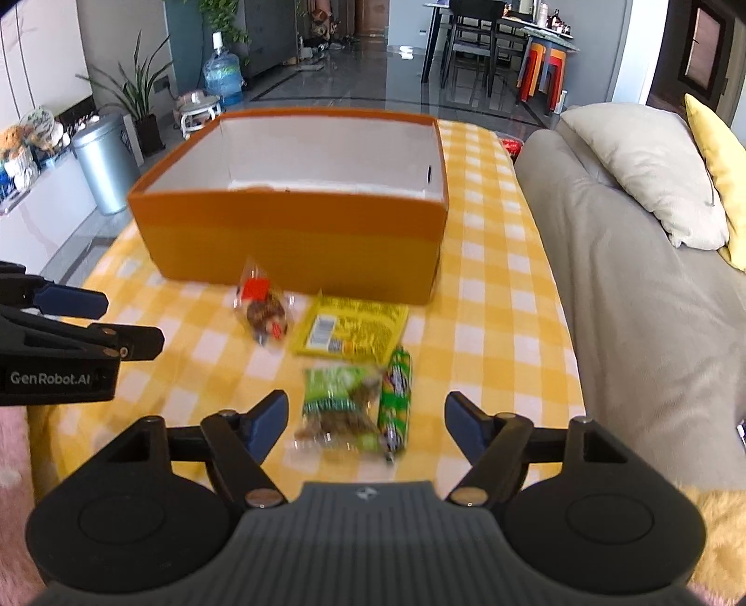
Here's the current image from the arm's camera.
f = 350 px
**Which is nearer to us in this shot, the green bag or the orange box?**
the green bag

**will need to grip the green roll, how wide is it
No need to be exact.**
23 millimeters, roughly.

**Quick one: the flat yellow pack or the green roll, which is farther out from the camera?**
The flat yellow pack is further.

**I'm trying to tell which is farther from the camera, the grey sofa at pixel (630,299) or the red label.**
The grey sofa lies farther out.

